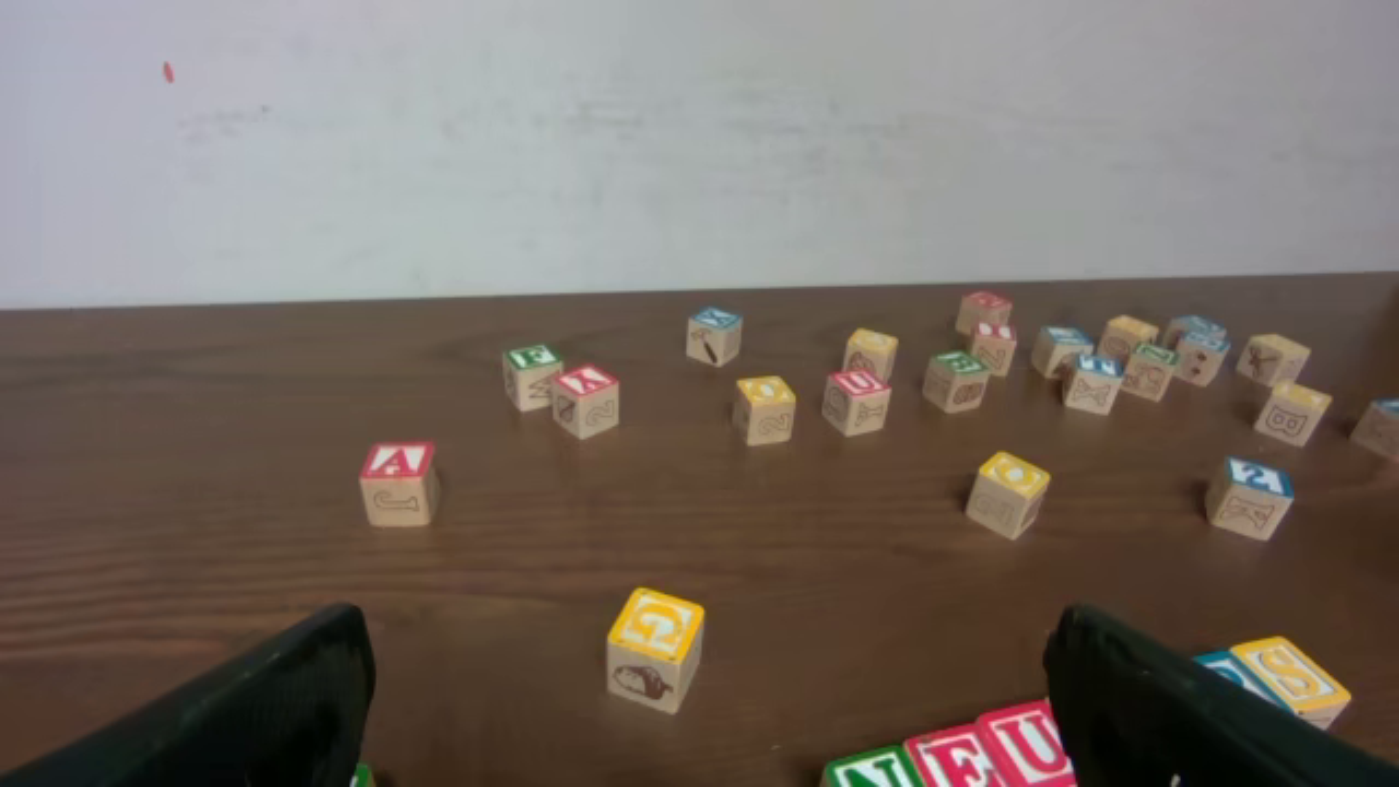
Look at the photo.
- If the yellow-faced cube at (1013, 482) and the pale-sided cube at (659, 630) swapped places, which way would the pale-sided cube at (659, 630) have to move across the image, right or left?
= right
- If the pale-sided cube at (659, 630) and the yellow-faced cube at (1013, 482) traded places, would the yellow-faced cube at (1013, 482) end up to the right or left of the pale-sided cube at (659, 630)?
= left
